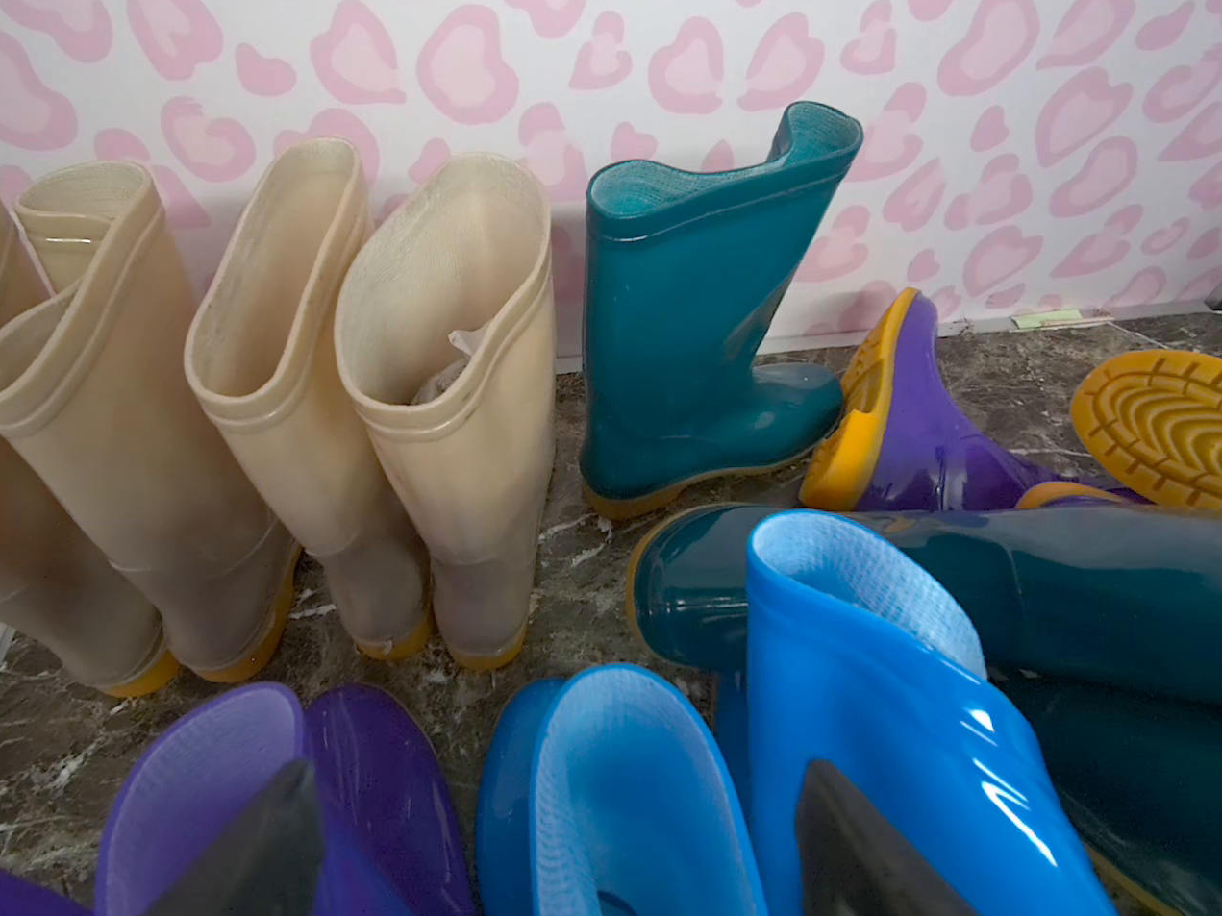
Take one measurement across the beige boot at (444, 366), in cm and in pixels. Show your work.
True size ≈ 25.6 cm
Edges: (444, 165), (444, 639)
Size in the image = 639 - 165 = 474 px
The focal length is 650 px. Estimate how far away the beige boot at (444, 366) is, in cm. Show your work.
Distance = focal length × true size / size in the image = 650 × 25.6 / 474 = 35.1 cm
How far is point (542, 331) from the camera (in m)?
0.279
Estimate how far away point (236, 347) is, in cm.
24.7
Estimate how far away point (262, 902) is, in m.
0.077
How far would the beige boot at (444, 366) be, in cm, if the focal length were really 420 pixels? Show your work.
Distance = focal length × true size / size in the image = 420 × 25.6 / 474 = 22.7 cm
